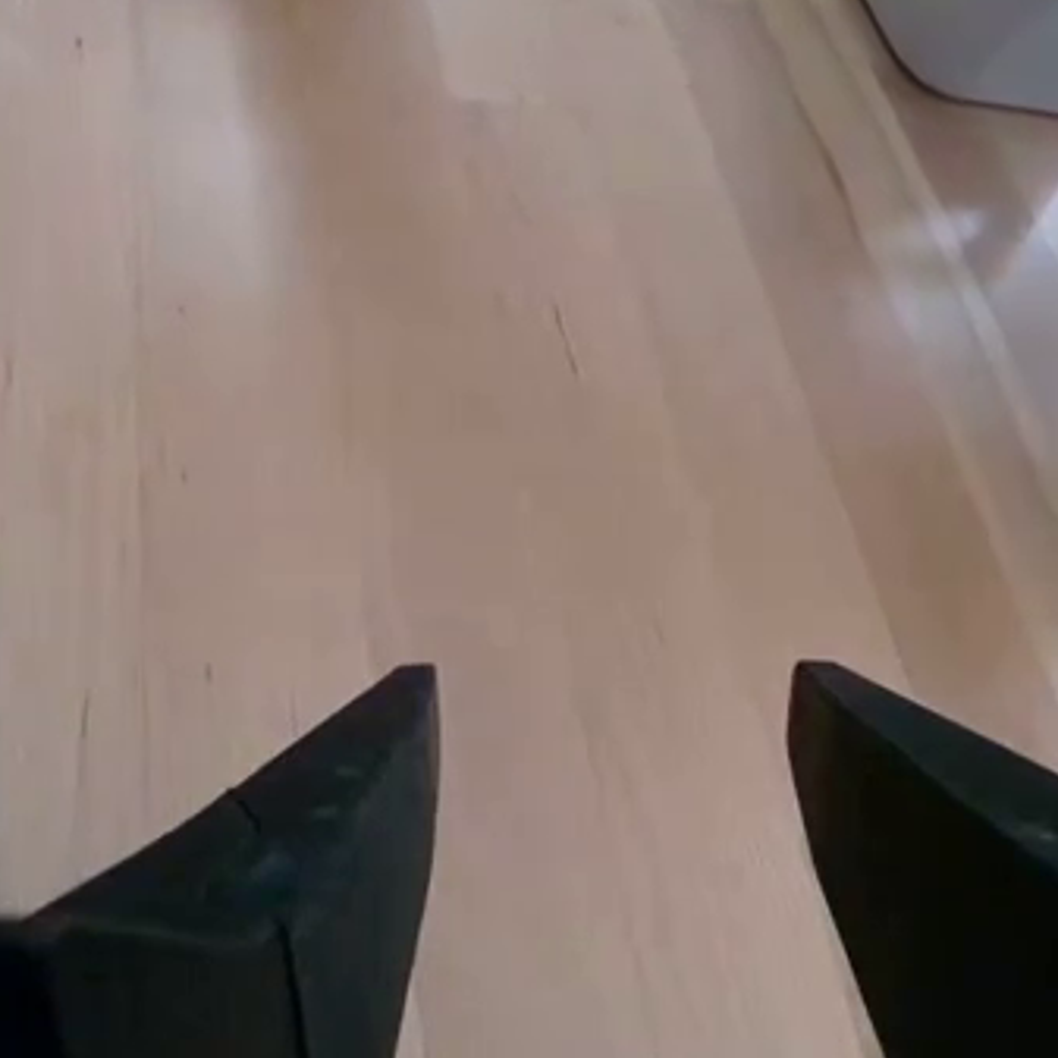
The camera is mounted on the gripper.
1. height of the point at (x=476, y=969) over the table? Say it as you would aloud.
zero centimetres
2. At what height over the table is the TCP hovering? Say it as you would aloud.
eleven centimetres
